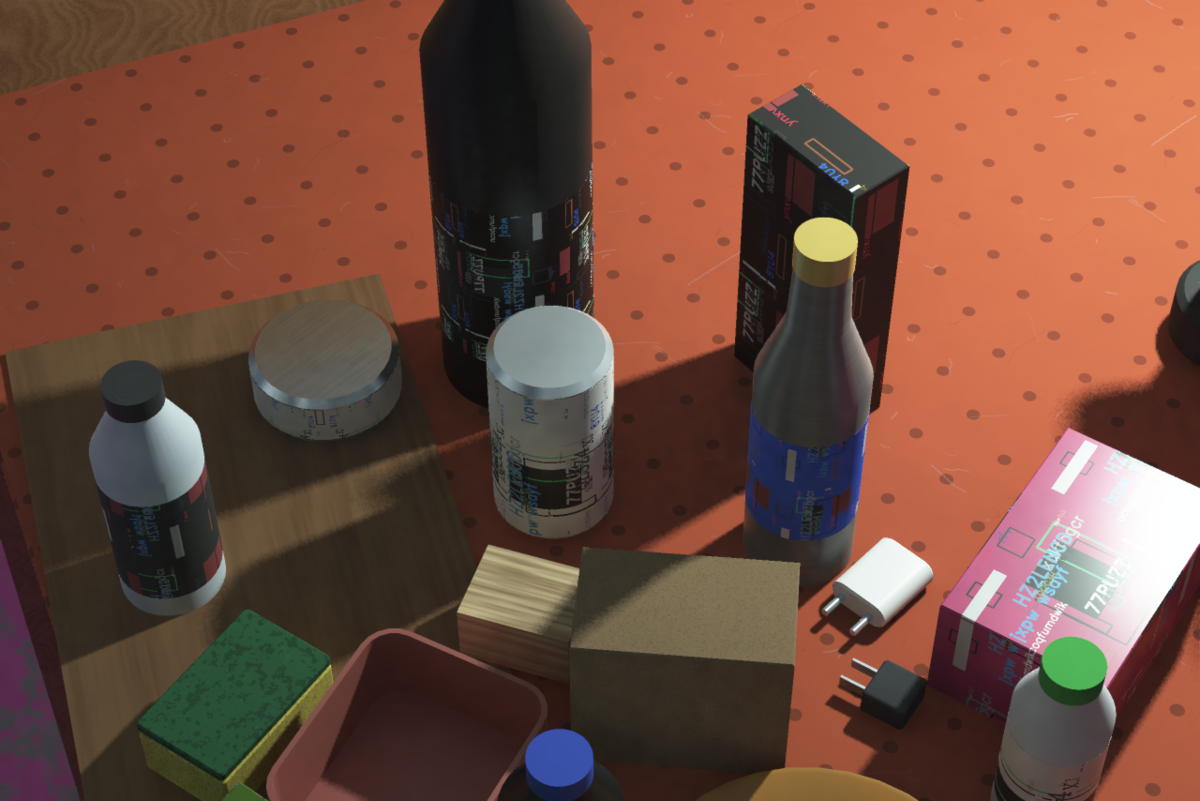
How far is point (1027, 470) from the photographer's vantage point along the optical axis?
134.0cm

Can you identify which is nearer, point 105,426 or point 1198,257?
point 105,426

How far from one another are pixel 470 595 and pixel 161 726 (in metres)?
0.170

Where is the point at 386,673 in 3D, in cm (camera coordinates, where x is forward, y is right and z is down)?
(122.3, -10.9, 13.9)

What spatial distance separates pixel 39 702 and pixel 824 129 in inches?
49.07

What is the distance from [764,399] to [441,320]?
24.3 centimetres

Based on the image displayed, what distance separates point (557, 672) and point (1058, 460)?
28.4cm

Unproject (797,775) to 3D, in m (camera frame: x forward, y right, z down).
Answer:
(1.185, 0.097, 0.185)

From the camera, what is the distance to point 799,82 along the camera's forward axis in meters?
1.560

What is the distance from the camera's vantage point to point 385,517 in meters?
1.316

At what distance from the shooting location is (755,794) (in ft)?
3.872

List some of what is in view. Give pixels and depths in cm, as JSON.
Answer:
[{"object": "can", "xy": [325, 370], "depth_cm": 134.2}]

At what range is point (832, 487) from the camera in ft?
4.025

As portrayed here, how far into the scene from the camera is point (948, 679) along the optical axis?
122.9 centimetres

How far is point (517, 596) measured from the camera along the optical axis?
4.048ft

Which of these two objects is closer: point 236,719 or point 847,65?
point 236,719

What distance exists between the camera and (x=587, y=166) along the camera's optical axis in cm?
126.8
